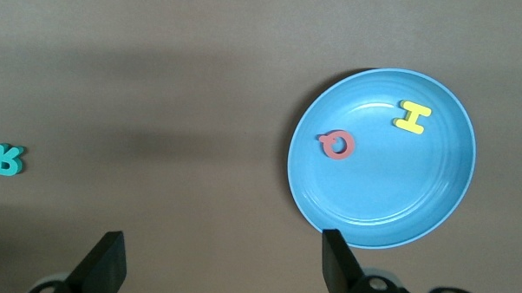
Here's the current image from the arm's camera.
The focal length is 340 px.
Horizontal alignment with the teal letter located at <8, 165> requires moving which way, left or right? Left, judging by the image.
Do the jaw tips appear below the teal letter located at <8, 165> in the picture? Yes.
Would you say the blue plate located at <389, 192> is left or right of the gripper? Confirmed: right.
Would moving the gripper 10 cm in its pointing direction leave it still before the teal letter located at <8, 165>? yes
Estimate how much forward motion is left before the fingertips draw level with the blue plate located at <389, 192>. It's 0.203 m.
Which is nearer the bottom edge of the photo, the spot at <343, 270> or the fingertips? The spot at <343, 270> is closer to the bottom edge than the fingertips.
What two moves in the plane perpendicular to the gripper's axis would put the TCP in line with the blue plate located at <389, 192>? Go 0.173 m right and 0.054 m down.
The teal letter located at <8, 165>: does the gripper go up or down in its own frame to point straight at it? Move down.
